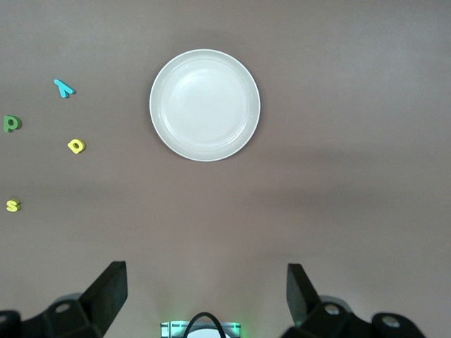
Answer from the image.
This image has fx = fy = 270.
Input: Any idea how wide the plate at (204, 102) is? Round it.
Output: Maybe 8 inches.
